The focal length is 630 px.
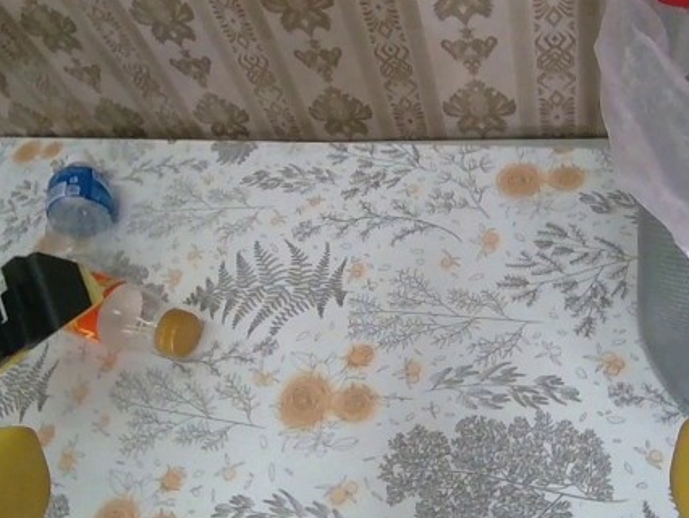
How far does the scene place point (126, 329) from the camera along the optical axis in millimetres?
545

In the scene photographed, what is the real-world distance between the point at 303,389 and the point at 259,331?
0.234 ft

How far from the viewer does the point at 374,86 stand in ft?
1.970

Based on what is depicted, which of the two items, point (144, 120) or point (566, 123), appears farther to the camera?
point (144, 120)

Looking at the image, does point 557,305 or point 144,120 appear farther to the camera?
point 144,120

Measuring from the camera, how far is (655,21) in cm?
23.7

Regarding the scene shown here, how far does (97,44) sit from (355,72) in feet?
0.901

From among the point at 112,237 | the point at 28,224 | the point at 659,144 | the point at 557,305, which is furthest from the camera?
the point at 28,224

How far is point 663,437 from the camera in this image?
42.1 cm

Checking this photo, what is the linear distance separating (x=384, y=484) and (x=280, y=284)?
7.88 inches

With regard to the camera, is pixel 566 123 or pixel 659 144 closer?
pixel 659 144

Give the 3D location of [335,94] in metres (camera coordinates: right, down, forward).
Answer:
(-0.009, -0.164, 0.622)

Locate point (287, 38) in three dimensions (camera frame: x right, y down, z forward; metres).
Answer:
(-0.053, -0.205, 0.573)

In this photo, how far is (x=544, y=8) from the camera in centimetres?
48.4

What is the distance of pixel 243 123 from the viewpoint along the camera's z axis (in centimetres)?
69.4

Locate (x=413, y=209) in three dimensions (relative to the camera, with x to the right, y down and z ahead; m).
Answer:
(0.063, -0.046, 0.578)

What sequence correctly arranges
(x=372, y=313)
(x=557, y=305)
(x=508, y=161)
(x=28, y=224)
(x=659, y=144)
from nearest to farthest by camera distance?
(x=659, y=144)
(x=557, y=305)
(x=372, y=313)
(x=508, y=161)
(x=28, y=224)

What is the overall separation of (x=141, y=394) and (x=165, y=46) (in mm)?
335

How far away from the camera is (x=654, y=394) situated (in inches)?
17.21

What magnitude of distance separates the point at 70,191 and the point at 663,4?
55.9 centimetres

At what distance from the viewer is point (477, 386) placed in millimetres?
476

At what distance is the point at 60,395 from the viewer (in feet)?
1.900

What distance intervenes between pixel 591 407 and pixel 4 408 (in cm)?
50.7
